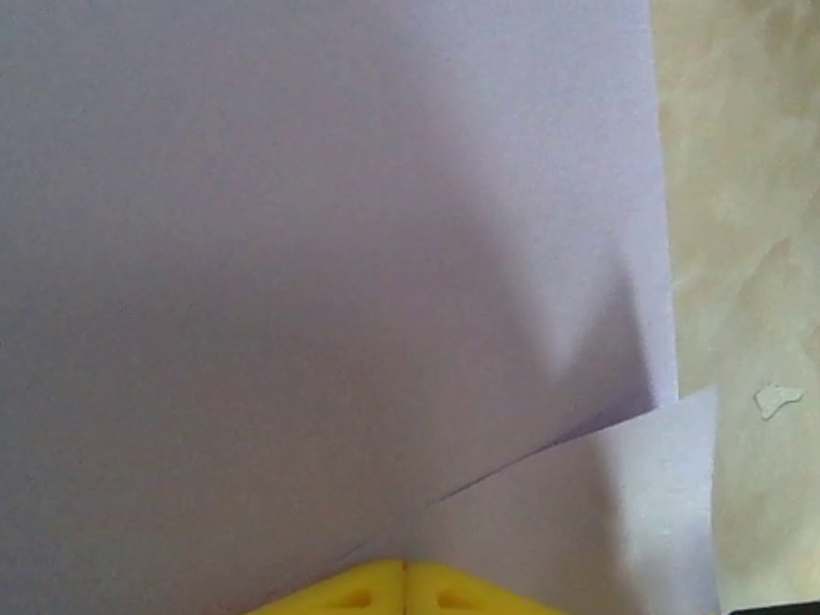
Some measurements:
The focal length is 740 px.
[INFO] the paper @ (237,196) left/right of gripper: left
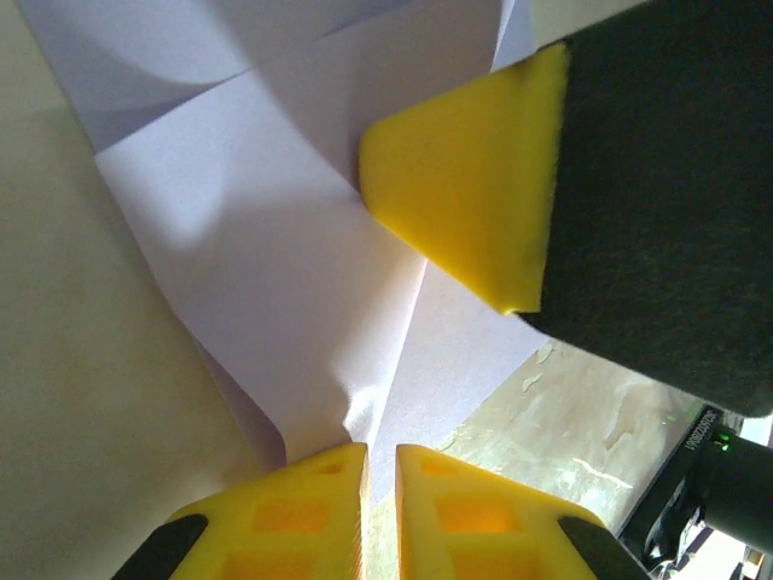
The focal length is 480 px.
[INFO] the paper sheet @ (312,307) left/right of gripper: left
